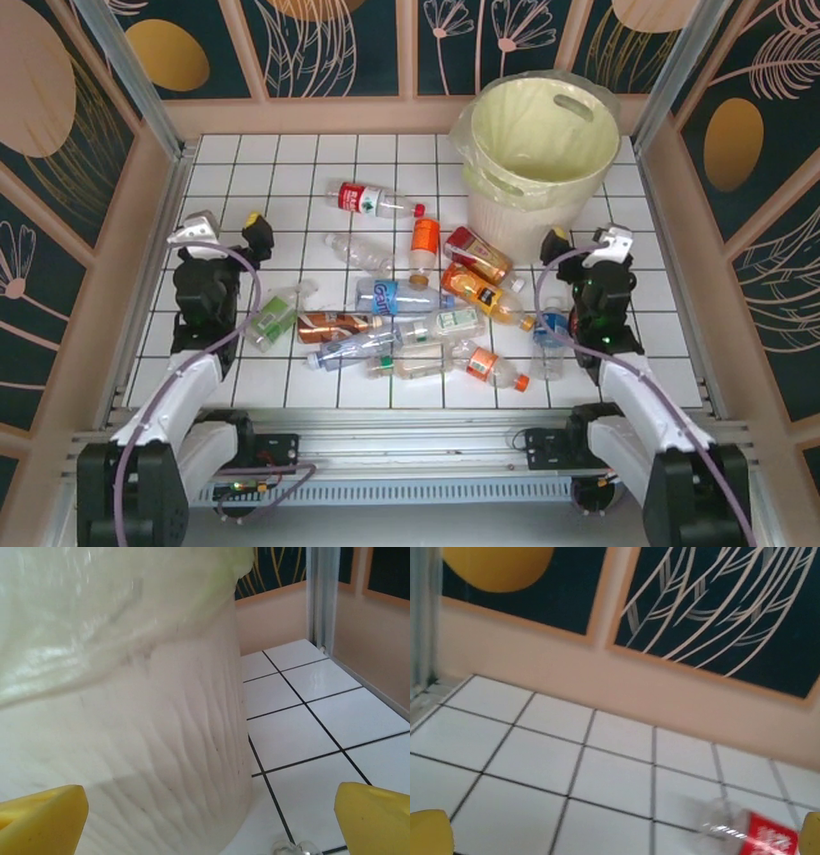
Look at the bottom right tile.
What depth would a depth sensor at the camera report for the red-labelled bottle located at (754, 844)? Approximately 336 millimetres
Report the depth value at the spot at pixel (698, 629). Approximately 502 millimetres
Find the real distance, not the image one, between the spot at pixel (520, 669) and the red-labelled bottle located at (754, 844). Approximately 402 millimetres
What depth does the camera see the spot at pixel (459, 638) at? Approximately 541 millimetres
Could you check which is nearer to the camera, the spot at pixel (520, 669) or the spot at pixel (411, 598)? The spot at pixel (411, 598)
